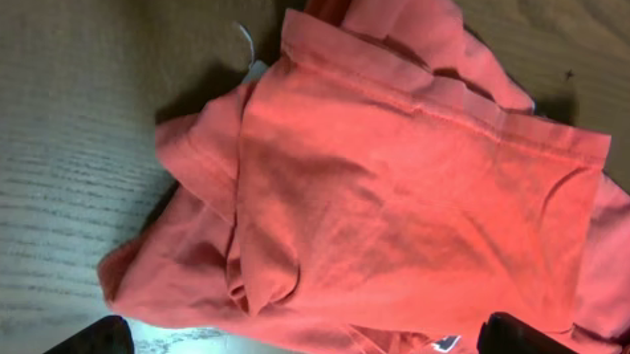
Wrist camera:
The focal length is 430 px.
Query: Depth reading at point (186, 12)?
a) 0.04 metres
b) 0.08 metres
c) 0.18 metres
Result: c
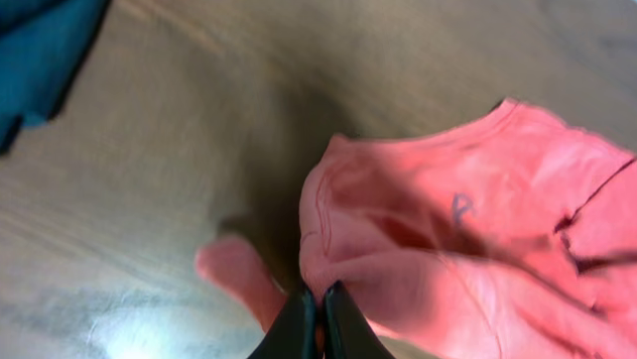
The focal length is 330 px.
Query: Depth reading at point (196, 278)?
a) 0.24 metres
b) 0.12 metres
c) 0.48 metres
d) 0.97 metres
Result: a
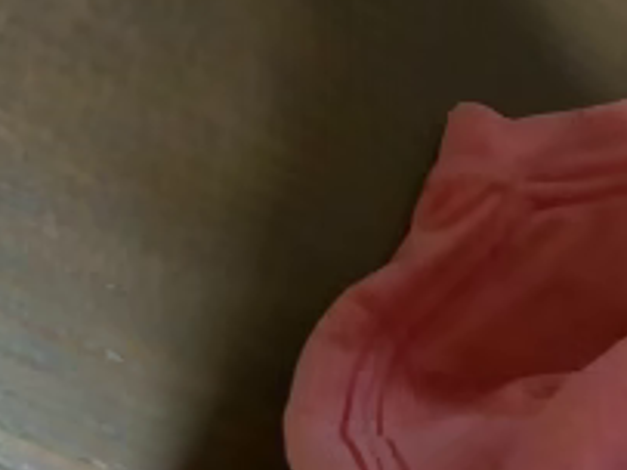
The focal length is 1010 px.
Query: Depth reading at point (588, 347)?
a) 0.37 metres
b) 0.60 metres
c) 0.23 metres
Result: c
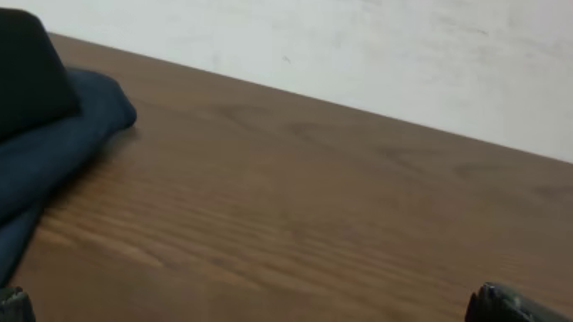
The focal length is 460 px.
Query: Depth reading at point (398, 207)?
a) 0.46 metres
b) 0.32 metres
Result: a
